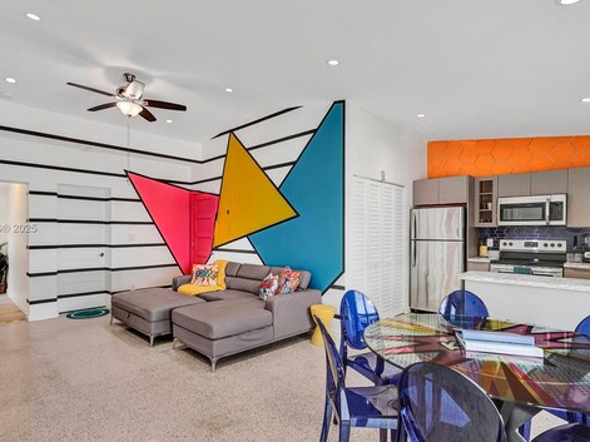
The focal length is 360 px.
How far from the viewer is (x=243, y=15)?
9.04 feet

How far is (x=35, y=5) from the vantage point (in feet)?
8.79

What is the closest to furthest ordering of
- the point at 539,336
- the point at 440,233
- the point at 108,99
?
the point at 539,336, the point at 108,99, the point at 440,233

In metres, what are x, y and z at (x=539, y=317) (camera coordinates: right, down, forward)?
(2.09, 0.83, 3.15)

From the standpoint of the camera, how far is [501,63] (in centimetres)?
331

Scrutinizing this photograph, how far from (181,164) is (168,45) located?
3.94 metres

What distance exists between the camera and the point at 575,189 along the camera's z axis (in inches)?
197

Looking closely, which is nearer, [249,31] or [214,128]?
[249,31]

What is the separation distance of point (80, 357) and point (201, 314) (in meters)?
1.42

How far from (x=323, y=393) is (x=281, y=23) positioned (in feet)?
10.2

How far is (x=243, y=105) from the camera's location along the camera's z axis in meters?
4.99

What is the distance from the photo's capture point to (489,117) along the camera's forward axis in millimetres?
4761

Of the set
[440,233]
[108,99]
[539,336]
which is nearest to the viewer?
[539,336]

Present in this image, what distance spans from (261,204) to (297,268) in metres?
1.22

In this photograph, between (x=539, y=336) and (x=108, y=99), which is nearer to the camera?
(x=539, y=336)

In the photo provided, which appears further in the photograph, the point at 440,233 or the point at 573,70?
the point at 440,233

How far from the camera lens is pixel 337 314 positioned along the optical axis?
4.66 m

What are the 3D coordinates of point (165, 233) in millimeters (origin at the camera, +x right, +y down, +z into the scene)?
(-2567, 253, 6883)

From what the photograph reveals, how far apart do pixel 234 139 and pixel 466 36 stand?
3974mm

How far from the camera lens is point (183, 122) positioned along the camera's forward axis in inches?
227

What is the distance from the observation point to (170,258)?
6941mm

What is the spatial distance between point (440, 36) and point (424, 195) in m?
3.26

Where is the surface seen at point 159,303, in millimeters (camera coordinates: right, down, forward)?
(-1727, 1052, 4393)
